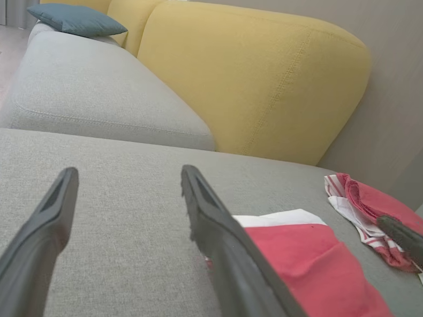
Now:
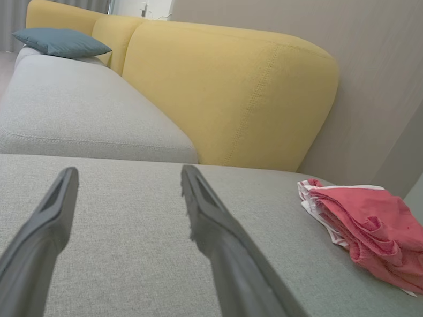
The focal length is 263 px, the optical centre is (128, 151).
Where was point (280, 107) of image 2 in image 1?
[307, 97]
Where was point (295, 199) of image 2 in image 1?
[321, 194]
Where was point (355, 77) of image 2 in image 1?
[388, 70]
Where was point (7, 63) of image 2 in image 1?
[19, 40]
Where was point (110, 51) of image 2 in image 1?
[125, 31]
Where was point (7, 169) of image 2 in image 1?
[23, 145]
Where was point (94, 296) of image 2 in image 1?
[117, 284]
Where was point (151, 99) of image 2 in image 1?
[167, 82]
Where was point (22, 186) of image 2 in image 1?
[39, 163]
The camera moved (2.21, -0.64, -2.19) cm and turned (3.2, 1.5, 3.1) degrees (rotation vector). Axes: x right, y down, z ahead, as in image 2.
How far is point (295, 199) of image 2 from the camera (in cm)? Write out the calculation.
Same point in image 1: (321, 194)
Lens distortion: too large to triangulate
Depth ≈ 48.4 cm
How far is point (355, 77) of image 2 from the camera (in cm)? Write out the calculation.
Same point in image 1: (388, 70)
Lens distortion: too large to triangulate
Depth ≈ 70.8 cm
